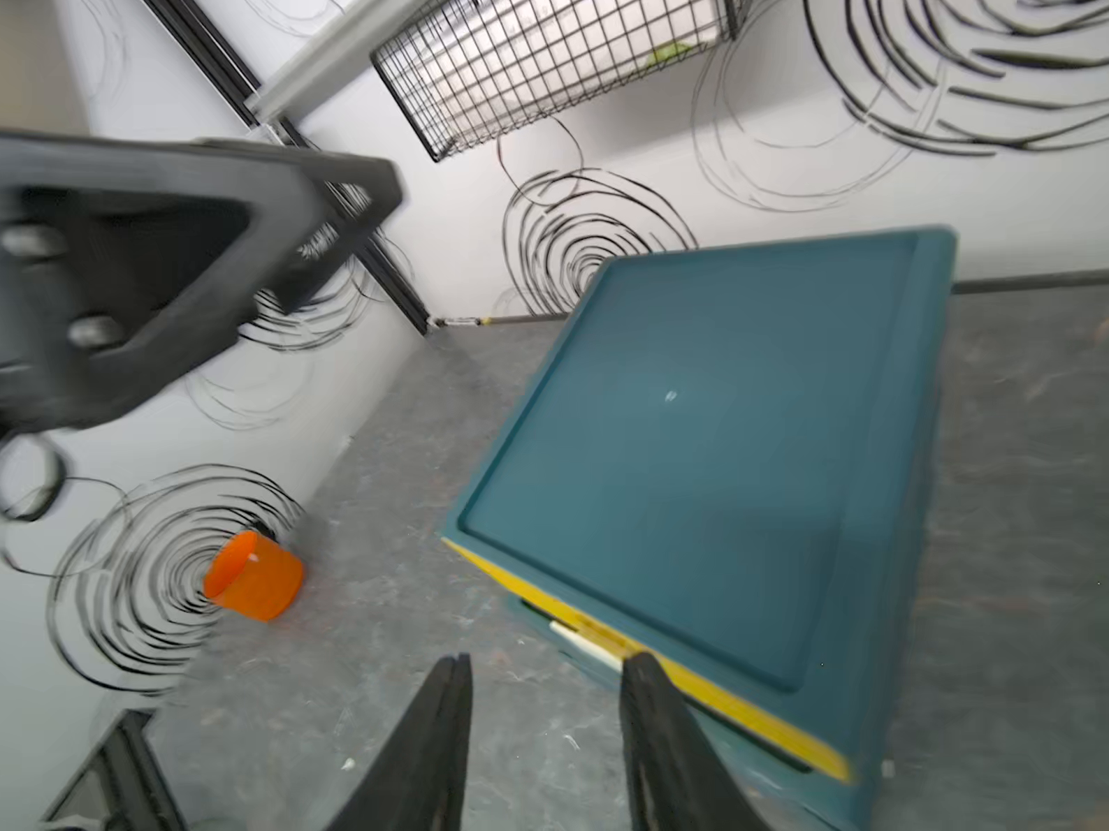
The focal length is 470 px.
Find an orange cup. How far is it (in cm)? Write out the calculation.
Location: (251, 575)
Endpoints: (216, 557), (294, 598)
Size in the image = sqrt((294 - 216)**2 + (598 - 557)**2) = 88 px
Actual size ~ 11.6 cm
Distance = focal length * actual size / size in the image = 470 * 11.6 / 88 = 62.0 cm
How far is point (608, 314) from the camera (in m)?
0.287
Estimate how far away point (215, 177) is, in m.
0.114
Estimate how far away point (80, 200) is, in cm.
11.8
